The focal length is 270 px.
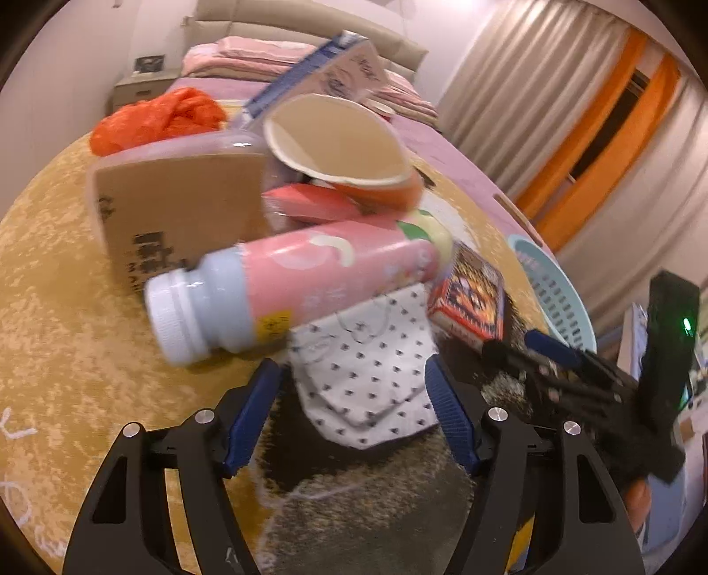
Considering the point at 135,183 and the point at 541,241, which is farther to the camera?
the point at 541,241

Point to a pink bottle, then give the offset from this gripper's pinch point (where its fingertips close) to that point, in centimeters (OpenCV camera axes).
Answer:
(301, 283), offset (-2.1, -3.9, -2.1)

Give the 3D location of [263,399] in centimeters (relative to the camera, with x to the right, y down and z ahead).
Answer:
(-3.4, 3.9, 9.2)

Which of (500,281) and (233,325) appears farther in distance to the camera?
(500,281)

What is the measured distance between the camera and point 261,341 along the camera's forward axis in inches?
4.20

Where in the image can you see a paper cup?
(341, 146)

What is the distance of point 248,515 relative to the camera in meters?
0.08

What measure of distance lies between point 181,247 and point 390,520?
6.41 inches

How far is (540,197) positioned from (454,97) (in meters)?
1.34

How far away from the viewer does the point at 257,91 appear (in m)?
0.90

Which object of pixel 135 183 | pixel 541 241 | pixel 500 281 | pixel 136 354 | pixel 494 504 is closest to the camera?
pixel 494 504

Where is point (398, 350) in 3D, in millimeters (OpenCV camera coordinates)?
(24, 31, 145)

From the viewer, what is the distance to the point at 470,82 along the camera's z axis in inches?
70.77

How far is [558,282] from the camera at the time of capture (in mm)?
461

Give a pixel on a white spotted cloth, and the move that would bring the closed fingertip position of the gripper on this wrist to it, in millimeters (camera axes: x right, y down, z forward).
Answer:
(367, 376), offset (7, 7, 4)

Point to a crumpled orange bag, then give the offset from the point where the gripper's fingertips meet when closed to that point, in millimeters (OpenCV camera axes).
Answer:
(155, 120), offset (-146, -163, -2)

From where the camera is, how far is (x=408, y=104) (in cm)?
149.3

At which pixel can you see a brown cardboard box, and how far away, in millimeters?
(177, 212), 93 millimeters

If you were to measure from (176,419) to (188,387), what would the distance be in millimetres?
17

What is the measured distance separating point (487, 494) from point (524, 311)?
24.5 centimetres

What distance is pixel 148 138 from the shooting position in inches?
5.13

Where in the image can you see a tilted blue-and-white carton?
[328,67]

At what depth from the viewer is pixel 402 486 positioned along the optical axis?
0.366 ft
